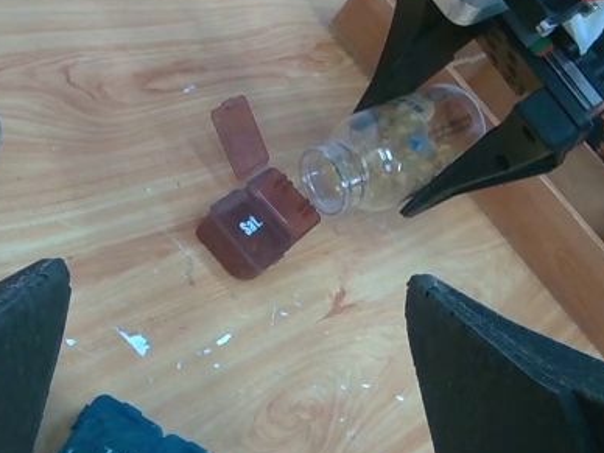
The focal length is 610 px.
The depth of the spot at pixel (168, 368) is 25.8 cm.
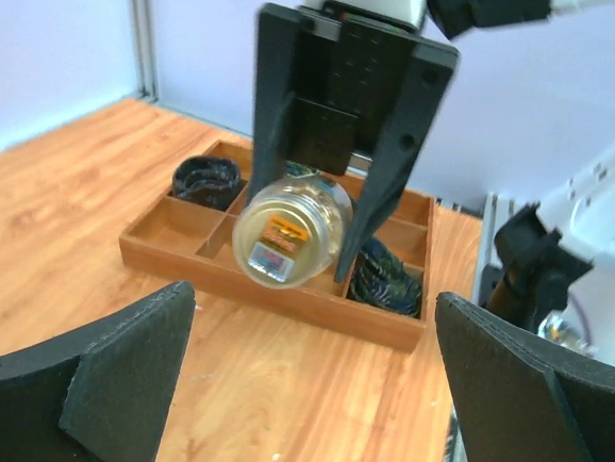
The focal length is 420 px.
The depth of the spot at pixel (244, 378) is 39.8 cm.
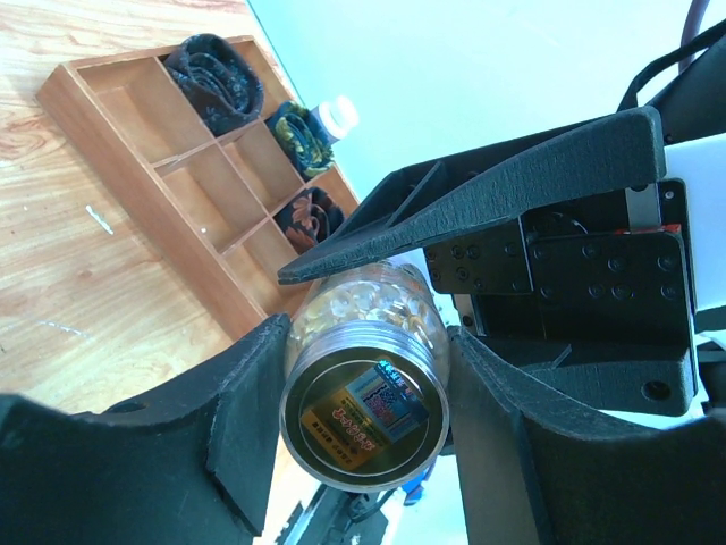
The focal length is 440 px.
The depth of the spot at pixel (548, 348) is 16.9 cm.
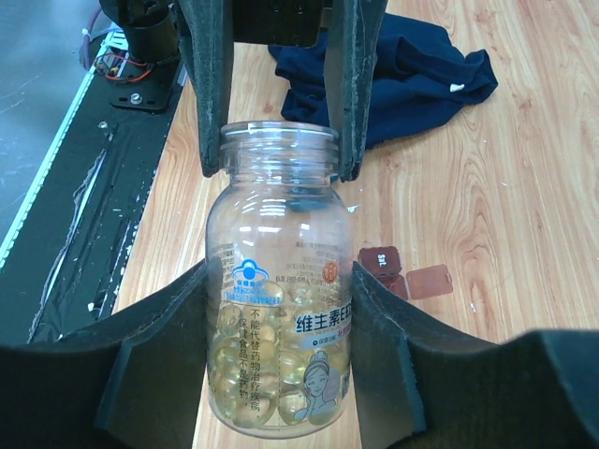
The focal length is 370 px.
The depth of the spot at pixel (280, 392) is 10.5 cm.
